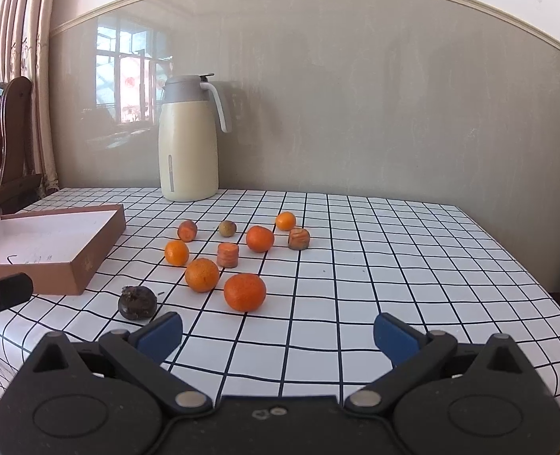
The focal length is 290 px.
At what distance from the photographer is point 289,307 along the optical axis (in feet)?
1.000

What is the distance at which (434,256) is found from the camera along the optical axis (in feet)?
1.354

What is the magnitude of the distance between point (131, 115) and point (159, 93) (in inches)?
4.14

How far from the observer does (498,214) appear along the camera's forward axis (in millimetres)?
661

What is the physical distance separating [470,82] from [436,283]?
1.798 feet

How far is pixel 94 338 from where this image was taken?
23.9cm

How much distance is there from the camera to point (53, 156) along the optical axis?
2.457 ft

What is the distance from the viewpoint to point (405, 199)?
2.260 feet

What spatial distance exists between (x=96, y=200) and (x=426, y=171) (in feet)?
2.682

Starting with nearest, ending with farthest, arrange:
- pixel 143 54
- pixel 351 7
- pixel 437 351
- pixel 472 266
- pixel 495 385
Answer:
pixel 495 385, pixel 437 351, pixel 472 266, pixel 351 7, pixel 143 54

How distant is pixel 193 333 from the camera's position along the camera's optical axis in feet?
0.859

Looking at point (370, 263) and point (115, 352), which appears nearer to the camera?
point (115, 352)

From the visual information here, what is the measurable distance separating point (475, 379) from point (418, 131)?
68.8 centimetres

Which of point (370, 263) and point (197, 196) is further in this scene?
point (197, 196)

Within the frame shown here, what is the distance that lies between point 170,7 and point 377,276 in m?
0.781

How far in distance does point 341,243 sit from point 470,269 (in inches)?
8.23

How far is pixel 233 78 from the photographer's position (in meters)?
0.635

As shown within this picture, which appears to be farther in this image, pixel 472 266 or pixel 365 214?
pixel 365 214

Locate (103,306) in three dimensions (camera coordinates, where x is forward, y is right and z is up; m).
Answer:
(0.286, -0.201, -0.086)

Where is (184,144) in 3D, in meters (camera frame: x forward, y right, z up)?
(0.569, -0.194, 0.172)

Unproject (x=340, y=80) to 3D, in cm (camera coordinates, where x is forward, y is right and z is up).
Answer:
(60.9, 13.7, 33.6)

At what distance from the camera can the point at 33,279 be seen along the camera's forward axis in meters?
0.277

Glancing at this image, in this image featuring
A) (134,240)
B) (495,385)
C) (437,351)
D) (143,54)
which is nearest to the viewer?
(495,385)
